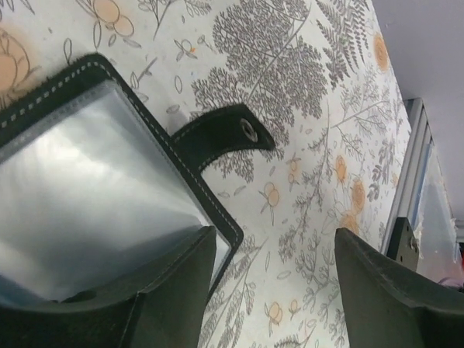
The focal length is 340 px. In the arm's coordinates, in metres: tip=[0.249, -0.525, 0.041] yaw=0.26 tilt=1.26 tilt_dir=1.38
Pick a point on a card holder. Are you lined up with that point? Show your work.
Card holder: pixel (67, 186)
Going straight down, the gripper lands at: (236, 233)
Error right in the image ≈ -0.078 m
Error up in the image ≈ 0.011 m
Image right, in the arm's axes = (cos(yaw), sin(yaw)) = (cos(0.26), sin(0.26)) = (0.966, 0.257)
Image up, in the arm's axes = (-sin(yaw), cos(yaw)) = (-0.257, 0.966)
Move = error right × image right + error up × image up = -0.078 × (0.966, 0.257) + 0.011 × (-0.257, 0.966) = (-0.078, -0.009) m
New position = tip + move = (0.249, -0.525) + (-0.078, -0.009) = (0.171, -0.534) m
Length of the move = √((-0.078)² + (-0.009)²) = 0.079 m
Lined up (within 0.02 m)? 0.079 ≥ 0.02, so no
